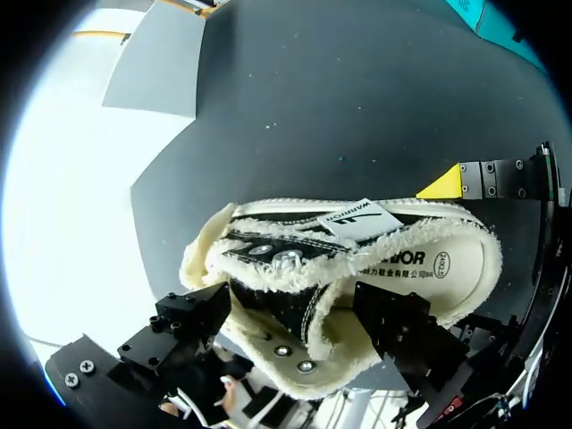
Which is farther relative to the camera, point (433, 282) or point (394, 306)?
point (433, 282)

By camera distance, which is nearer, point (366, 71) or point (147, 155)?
point (366, 71)

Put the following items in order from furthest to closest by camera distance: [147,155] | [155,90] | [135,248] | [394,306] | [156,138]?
[135,248], [147,155], [156,138], [155,90], [394,306]

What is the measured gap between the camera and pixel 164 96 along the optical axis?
16.0 cm

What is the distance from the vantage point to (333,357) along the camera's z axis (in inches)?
3.16

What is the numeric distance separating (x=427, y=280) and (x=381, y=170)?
85 mm

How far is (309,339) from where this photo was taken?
0.245 feet

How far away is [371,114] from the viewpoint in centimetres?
11.9

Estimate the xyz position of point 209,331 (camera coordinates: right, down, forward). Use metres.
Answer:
(-0.039, 0.053, 0.073)

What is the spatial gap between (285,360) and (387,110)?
7.10 inches

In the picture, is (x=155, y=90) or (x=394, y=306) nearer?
(x=394, y=306)

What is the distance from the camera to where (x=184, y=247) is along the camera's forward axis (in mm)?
263

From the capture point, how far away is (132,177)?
0.328m

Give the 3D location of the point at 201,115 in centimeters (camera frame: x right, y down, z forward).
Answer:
(-11.9, -13.8, 20.4)

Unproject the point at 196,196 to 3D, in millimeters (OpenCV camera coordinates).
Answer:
(-125, -31, 227)

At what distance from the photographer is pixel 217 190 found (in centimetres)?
20.5

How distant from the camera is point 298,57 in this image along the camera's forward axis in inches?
5.25

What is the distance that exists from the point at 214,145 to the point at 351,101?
157 millimetres

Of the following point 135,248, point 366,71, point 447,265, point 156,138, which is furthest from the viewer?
point 135,248

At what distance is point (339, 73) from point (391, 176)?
0.322ft

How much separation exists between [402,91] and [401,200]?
0.088m

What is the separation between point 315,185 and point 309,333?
0.363ft

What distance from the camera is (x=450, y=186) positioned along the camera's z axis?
0.082 metres
